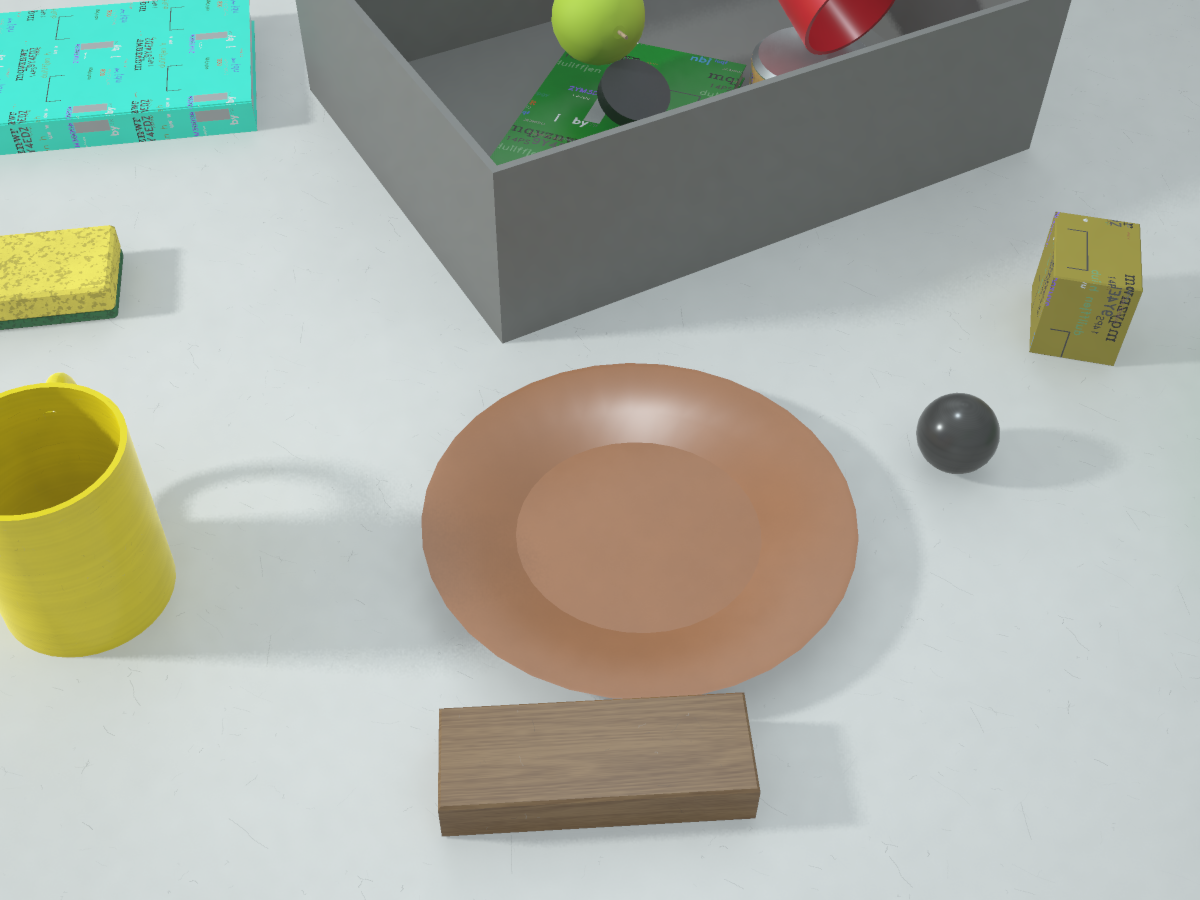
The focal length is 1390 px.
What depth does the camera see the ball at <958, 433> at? 70.8 centimeters
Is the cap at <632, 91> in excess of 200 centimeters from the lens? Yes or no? no
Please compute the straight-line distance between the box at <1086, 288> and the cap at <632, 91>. 32.8 centimeters
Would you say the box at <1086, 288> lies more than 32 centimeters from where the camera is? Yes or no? yes
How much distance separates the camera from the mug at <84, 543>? 60.4 centimeters
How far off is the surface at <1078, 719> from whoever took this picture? 63.7 centimeters
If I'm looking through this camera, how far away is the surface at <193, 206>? 88.8 centimeters
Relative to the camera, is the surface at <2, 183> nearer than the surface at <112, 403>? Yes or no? no
